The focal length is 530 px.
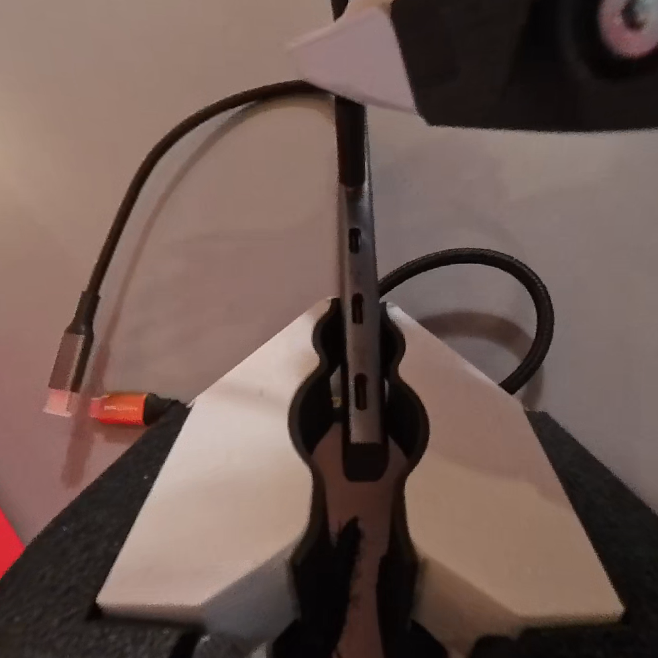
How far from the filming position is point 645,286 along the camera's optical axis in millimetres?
142

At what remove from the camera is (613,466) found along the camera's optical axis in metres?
0.14

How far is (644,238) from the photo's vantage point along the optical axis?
146 mm

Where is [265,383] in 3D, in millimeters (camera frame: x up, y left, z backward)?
(-11, 12, -102)

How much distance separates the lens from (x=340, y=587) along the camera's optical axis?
15.4 centimetres

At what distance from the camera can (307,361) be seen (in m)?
0.11

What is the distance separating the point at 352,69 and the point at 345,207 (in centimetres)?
5.0

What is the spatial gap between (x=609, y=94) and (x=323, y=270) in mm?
142

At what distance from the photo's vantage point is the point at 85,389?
0.21 m

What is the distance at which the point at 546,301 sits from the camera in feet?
0.46

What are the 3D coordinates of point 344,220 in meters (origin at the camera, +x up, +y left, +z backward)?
(0.026, -0.004, -0.136)

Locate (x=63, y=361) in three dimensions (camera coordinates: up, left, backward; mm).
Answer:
(-14, 100, -208)

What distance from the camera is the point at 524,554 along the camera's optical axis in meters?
0.07

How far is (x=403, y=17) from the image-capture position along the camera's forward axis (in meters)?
0.07
